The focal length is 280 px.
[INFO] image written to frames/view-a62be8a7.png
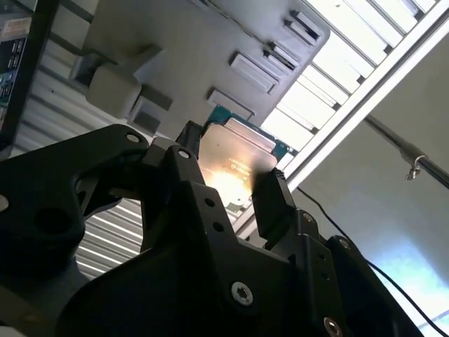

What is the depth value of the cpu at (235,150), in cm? 14.0 cm
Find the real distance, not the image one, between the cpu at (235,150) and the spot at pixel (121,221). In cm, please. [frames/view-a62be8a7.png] 35.9 cm
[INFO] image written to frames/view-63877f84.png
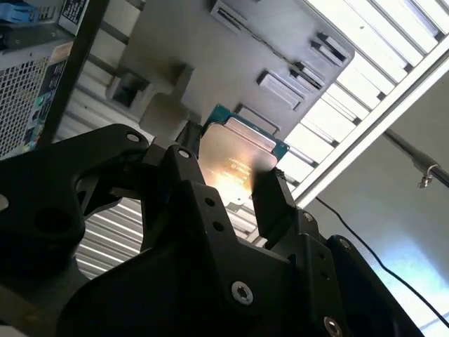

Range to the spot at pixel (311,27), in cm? 29.5 cm
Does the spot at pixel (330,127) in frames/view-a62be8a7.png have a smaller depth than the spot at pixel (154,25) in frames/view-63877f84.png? No
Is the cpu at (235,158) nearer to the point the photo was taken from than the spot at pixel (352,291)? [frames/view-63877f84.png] No
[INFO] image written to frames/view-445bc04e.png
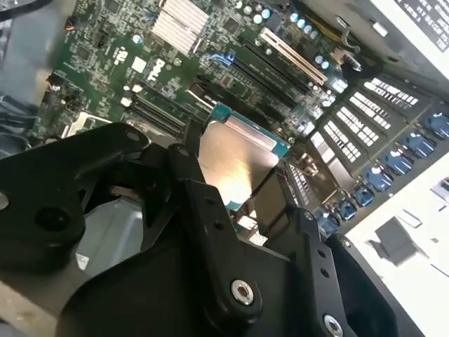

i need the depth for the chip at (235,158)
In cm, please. 14.2 cm
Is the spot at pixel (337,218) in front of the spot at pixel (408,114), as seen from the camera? No
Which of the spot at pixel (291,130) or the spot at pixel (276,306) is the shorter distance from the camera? The spot at pixel (276,306)
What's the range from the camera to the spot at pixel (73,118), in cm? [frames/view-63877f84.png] 35.1 cm
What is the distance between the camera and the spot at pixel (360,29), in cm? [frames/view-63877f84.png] 30.5 cm
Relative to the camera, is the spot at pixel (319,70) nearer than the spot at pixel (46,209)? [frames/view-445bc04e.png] No
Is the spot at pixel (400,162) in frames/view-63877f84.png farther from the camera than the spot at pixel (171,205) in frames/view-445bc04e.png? Yes
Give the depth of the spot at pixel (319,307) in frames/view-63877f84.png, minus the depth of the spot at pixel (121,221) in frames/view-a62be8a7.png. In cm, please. -37.2 cm
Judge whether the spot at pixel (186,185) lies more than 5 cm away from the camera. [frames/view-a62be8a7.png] Yes
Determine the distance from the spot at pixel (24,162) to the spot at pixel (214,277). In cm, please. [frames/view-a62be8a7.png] 5.7 cm
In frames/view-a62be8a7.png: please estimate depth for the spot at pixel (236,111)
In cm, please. 33.0 cm
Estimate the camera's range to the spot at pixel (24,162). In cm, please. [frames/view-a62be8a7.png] 7.1 cm
